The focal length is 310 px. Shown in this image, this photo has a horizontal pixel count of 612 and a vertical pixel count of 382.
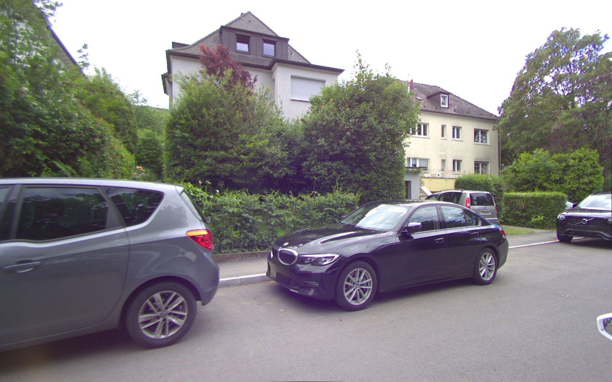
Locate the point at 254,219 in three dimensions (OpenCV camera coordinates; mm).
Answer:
(-1254, 578, 7285)

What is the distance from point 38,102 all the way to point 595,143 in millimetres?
29278

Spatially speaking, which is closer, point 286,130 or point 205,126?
point 205,126

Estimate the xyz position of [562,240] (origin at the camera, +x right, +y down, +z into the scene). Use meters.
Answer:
(8.58, 1.53, 10.59)

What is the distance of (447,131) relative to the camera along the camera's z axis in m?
28.1

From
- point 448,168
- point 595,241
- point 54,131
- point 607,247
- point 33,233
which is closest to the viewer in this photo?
point 33,233

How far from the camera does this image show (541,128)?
24.2 m

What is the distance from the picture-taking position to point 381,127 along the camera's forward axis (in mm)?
12090

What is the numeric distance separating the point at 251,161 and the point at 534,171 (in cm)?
2062

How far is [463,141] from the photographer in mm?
28871

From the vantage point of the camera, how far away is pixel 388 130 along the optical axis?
1227 centimetres

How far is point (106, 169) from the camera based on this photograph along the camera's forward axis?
21.9ft

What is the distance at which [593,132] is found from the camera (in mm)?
21050

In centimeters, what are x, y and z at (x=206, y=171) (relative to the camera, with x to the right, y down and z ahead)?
(-365, -77, 1117)

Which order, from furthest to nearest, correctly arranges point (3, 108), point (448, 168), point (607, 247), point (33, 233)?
1. point (448, 168)
2. point (607, 247)
3. point (3, 108)
4. point (33, 233)

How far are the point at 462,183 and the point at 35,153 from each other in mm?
14886

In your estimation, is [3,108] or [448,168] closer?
[3,108]

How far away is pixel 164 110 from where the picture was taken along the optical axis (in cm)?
1136

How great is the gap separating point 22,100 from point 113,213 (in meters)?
4.12

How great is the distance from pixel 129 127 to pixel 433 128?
23.9 metres

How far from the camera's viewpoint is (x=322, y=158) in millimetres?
13635

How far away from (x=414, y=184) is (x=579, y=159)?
12.6 m

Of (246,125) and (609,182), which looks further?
(609,182)
